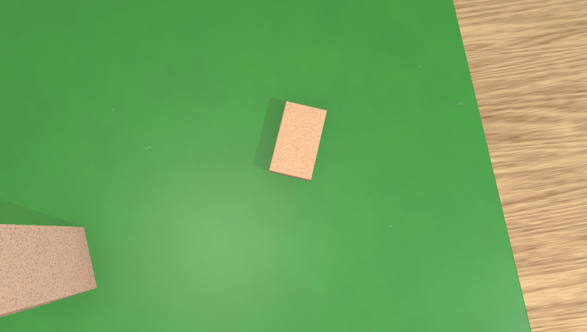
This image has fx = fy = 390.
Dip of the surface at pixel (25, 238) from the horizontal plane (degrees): 90
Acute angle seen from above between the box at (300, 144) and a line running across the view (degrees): 77
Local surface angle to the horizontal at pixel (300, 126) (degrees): 0
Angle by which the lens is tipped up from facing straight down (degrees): 10
